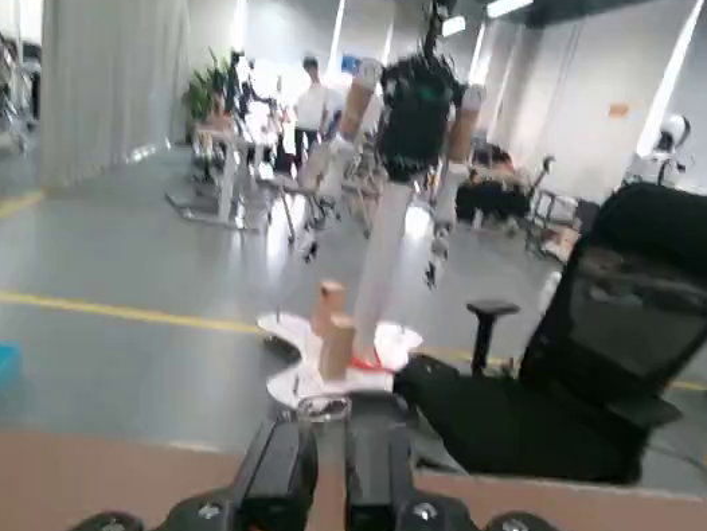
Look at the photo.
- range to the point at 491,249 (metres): 6.0
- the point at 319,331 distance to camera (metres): 2.4
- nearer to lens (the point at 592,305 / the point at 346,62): point at 592,305
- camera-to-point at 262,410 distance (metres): 2.0
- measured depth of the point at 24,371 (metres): 2.0
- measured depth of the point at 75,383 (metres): 2.0
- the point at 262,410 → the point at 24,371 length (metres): 0.9
